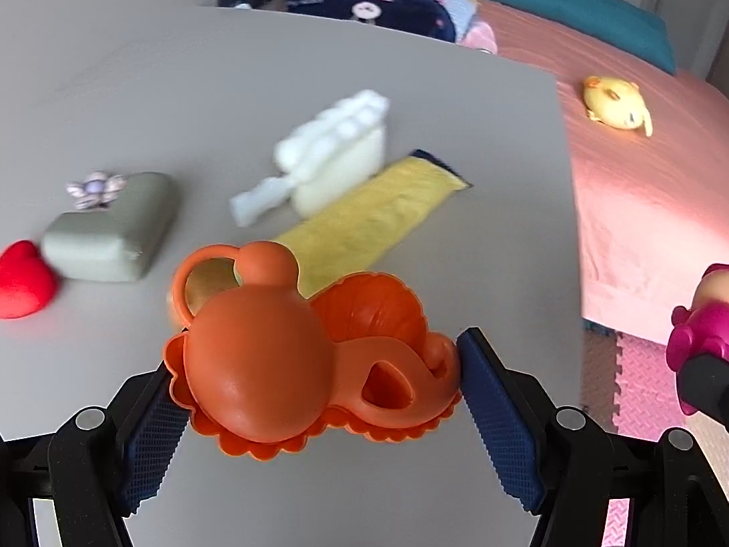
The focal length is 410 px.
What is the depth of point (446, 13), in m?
0.617
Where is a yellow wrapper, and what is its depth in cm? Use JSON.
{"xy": [337, 244], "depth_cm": 19.8}
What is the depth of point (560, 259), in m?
0.227
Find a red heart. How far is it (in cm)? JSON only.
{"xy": [22, 283], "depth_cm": 16.9}
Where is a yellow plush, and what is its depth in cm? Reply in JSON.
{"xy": [615, 103], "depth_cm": 85.0}
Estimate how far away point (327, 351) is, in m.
0.092
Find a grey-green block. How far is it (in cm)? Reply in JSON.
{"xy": [111, 244], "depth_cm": 17.7}
